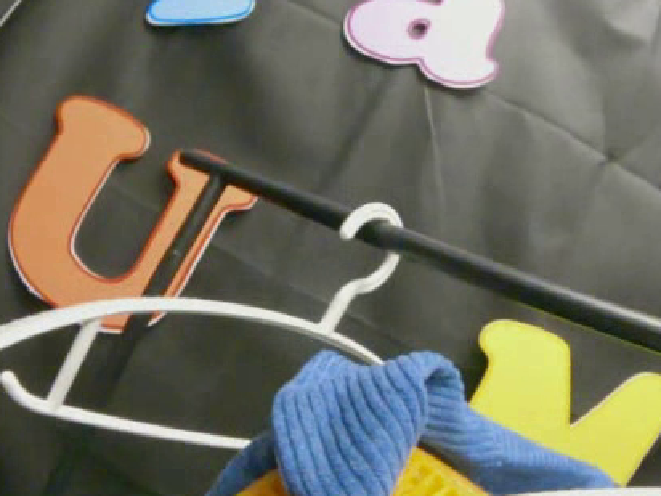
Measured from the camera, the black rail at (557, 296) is 0.215 metres away.
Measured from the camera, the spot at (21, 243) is 0.575 metres away.
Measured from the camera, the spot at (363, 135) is 0.615 metres away.
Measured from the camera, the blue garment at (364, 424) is 0.123 metres away.
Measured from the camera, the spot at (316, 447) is 0.117 metres away.
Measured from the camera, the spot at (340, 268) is 0.569 metres away.
